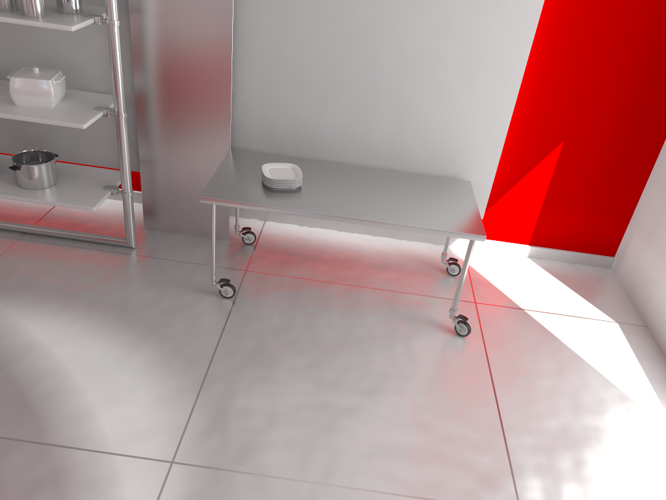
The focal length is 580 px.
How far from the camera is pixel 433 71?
134 inches

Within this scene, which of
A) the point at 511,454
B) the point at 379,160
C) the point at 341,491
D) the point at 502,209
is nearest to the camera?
the point at 341,491

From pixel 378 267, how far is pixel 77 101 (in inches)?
84.6

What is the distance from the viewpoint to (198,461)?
2.48 m

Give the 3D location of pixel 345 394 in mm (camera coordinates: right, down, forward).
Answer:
(64, 731, 2915)

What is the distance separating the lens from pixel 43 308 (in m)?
3.21

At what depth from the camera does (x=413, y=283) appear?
3.84 m

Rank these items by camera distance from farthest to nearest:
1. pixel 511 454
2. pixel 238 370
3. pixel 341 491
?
pixel 238 370
pixel 511 454
pixel 341 491

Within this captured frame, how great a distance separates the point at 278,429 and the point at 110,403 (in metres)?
0.79

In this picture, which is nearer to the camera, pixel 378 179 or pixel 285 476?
pixel 285 476

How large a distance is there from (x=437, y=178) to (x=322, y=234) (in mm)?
1012

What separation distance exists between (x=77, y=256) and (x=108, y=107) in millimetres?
974

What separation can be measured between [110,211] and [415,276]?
2250mm

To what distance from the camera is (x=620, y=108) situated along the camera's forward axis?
146 inches

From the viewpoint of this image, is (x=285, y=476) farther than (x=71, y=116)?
No

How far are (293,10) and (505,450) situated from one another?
8.50ft

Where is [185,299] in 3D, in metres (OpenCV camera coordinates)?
(-0.88, 0.29, 3.43)

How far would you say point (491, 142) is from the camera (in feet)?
11.8

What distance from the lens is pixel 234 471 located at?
97.0 inches

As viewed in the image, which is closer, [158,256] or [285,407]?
[285,407]

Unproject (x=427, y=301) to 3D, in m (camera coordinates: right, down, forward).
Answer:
(0.60, 0.33, 3.68)

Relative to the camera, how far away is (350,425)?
2.75 meters

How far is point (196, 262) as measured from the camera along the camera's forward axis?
12.4ft
